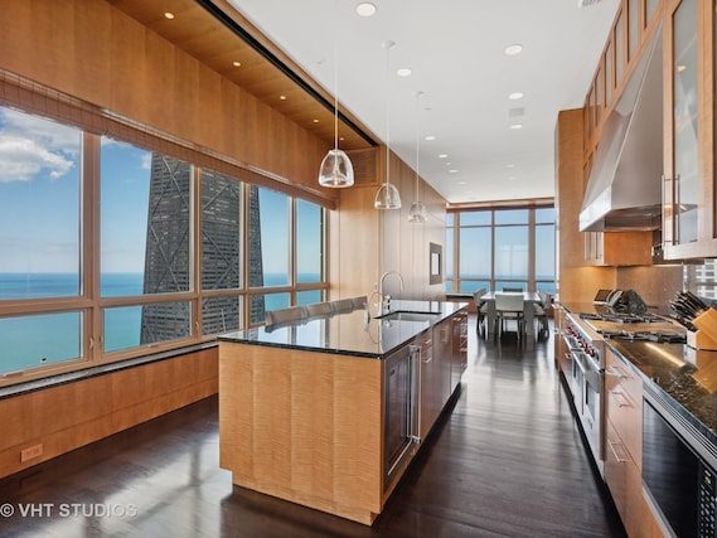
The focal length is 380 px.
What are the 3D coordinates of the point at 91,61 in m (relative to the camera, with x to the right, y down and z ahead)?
(-2.01, -1.56, 2.90)

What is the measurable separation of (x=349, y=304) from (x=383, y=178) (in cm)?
295

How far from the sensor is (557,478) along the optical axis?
248 centimetres

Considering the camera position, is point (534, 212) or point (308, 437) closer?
point (308, 437)

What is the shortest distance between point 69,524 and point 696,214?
3.21m

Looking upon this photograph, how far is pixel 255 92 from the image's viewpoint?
15.1 ft

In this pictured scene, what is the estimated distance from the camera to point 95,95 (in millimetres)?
2921

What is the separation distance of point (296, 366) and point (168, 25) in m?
3.15

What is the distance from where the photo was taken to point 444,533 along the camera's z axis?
1.96m

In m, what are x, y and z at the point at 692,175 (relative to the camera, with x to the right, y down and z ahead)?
(1.24, -0.35, 1.42)

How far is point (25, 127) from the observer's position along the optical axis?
281cm

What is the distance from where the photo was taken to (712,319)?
197 centimetres

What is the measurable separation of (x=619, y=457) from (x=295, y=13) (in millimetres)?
3692

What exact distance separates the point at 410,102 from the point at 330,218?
2.61 m

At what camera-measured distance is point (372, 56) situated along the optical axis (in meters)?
3.69

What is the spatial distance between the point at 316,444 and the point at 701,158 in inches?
83.7

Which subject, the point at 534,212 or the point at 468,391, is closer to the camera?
the point at 468,391

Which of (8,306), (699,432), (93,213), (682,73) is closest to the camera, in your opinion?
(699,432)

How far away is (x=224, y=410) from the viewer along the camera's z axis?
94.5 inches

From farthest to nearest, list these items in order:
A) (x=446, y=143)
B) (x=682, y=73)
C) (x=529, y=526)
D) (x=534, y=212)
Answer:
(x=534, y=212)
(x=446, y=143)
(x=529, y=526)
(x=682, y=73)

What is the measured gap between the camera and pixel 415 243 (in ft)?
26.9

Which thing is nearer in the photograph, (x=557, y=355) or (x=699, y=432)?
(x=699, y=432)

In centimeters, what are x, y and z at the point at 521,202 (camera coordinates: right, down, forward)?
(485, -199, 1144)
